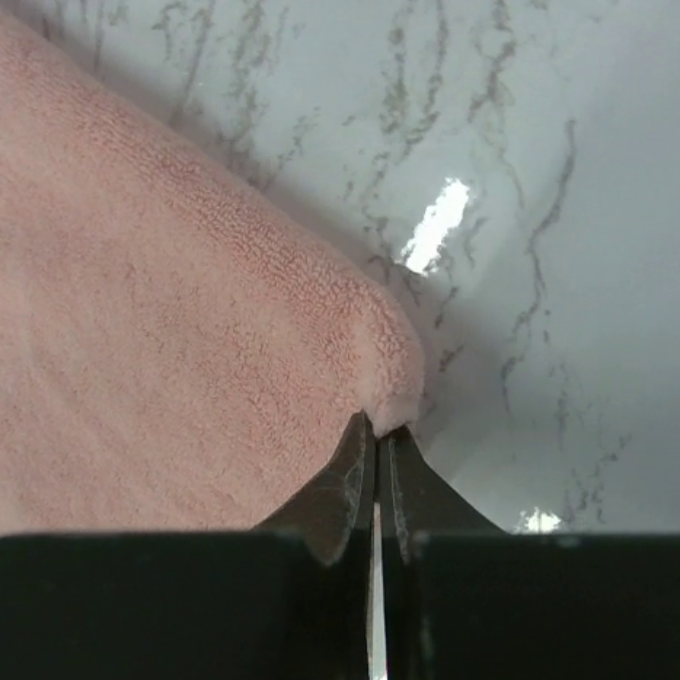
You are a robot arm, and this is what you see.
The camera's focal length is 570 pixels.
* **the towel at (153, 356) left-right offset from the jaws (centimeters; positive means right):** -7.6
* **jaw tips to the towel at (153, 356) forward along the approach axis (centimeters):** 4.2
